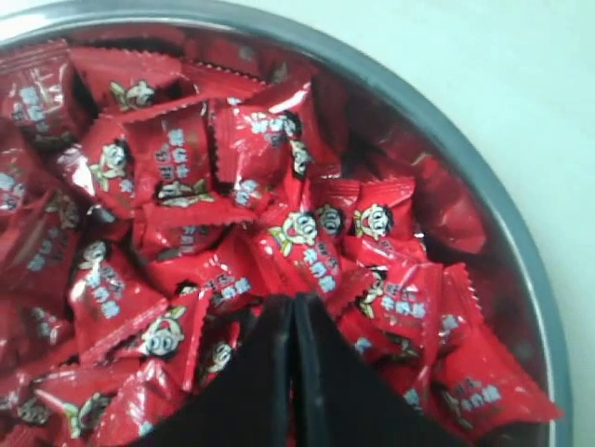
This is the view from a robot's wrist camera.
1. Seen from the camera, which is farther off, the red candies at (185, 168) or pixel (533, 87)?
Pixel (533, 87).
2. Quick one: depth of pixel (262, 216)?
Approximately 5.4 inches.
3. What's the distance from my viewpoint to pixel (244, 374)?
Approximately 3.1 inches.
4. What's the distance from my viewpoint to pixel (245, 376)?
Approximately 3.1 inches.
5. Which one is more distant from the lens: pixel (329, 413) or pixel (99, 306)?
Pixel (99, 306).
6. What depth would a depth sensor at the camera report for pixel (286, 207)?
Approximately 5.4 inches.
